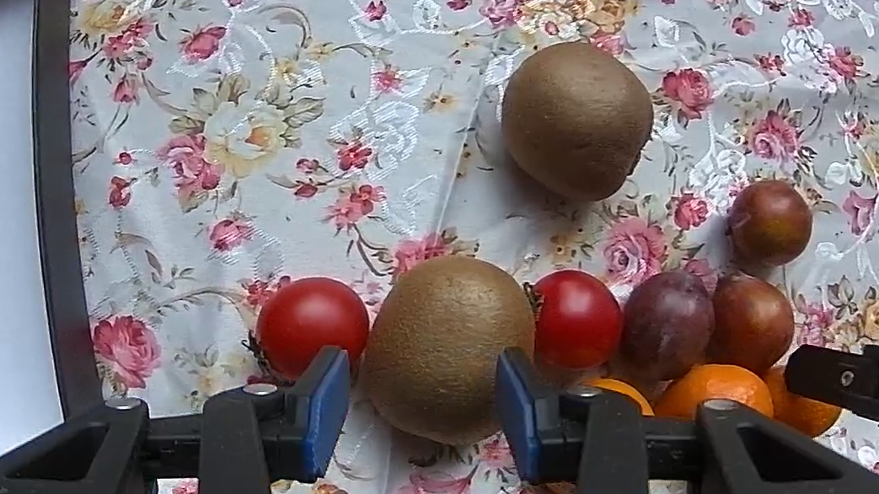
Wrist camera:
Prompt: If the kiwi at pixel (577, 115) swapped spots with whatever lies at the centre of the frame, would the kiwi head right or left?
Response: left

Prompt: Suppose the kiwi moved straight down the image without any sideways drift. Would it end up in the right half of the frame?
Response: yes

